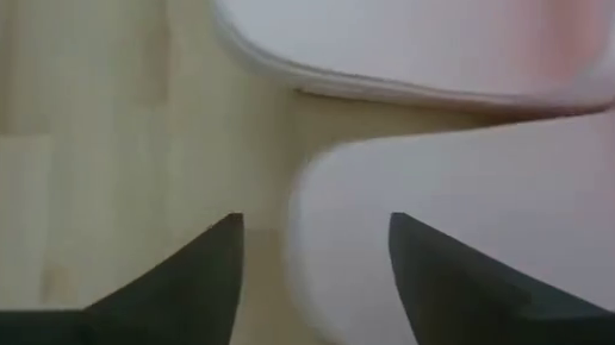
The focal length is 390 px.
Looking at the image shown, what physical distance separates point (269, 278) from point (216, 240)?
0.221 m

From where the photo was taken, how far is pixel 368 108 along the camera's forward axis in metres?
0.325

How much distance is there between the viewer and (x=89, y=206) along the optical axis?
0.289m

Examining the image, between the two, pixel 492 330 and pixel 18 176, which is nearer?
pixel 492 330

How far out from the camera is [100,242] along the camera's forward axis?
0.939 ft

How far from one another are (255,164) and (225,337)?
0.750ft

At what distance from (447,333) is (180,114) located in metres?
0.273

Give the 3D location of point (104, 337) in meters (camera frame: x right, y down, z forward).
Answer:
(-0.019, 0.016, 0.037)

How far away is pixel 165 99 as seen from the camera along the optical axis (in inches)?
12.12

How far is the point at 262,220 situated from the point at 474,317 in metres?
0.240

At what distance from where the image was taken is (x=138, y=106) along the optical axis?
305 millimetres

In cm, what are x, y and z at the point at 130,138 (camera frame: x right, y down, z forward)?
(-14.0, -2.7, 30.0)

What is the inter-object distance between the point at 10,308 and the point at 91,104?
16.2cm

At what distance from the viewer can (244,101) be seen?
0.315 metres

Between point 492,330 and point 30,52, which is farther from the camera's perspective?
point 30,52

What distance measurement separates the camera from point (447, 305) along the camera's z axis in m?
0.080

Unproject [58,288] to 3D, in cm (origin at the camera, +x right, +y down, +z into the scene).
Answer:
(-18.2, 8.5, 27.8)

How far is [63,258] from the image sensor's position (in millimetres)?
282

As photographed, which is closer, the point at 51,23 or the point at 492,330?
the point at 492,330

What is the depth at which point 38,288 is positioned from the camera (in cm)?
27.7

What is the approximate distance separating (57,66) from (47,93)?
2.4 centimetres
